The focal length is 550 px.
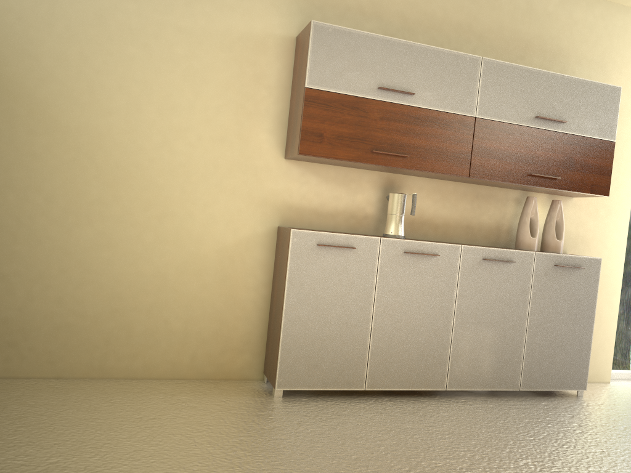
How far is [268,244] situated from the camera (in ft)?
11.6

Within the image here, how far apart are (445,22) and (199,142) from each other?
1.92 m

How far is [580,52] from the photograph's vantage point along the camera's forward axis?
4171 millimetres

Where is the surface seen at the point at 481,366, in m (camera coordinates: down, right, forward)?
(0.87, 1.12, 3.67)

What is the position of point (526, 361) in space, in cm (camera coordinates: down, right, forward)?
(87, 146, 378)

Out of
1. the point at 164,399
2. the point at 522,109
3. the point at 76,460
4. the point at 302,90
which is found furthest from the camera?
the point at 522,109

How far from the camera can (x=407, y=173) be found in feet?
12.2

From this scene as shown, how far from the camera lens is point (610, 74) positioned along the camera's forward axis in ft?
14.0

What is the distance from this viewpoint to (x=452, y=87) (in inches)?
137

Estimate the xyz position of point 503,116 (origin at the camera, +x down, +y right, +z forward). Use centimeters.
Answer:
(-80, 124, 361)

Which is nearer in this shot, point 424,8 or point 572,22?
point 424,8

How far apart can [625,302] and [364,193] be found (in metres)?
2.58

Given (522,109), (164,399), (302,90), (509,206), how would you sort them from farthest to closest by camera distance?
(509,206) > (522,109) > (302,90) > (164,399)

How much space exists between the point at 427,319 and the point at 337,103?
1481 millimetres

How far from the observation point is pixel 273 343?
11.1 ft

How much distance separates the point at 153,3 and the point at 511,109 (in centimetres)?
236

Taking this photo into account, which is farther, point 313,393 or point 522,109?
point 522,109

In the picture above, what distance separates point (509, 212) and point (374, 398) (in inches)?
67.7

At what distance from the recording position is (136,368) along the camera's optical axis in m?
3.34

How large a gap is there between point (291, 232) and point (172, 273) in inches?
31.4

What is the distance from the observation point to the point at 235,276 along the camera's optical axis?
349 centimetres

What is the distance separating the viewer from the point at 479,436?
9.76 feet
